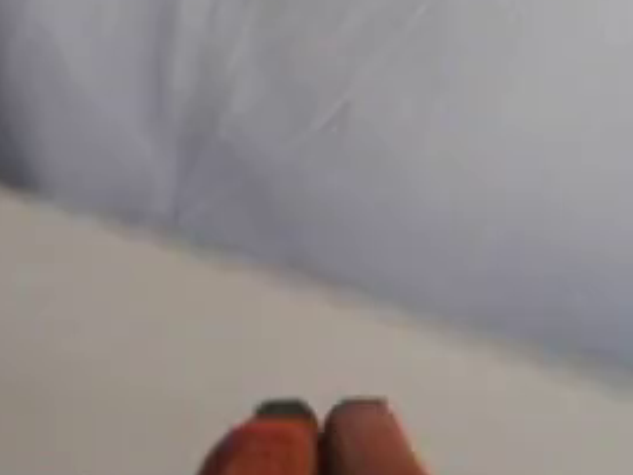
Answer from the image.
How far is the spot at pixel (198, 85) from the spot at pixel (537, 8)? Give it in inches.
Around 9.8 inches, point to point.
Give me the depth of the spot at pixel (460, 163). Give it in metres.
That's 0.859 metres.
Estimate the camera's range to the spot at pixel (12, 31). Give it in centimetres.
Around 82.7 centimetres.
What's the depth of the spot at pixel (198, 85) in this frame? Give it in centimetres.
Depth: 84.1 centimetres.
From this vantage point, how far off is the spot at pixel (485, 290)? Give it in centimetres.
Estimated at 91.8 centimetres.
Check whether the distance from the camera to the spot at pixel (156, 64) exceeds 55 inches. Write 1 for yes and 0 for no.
0
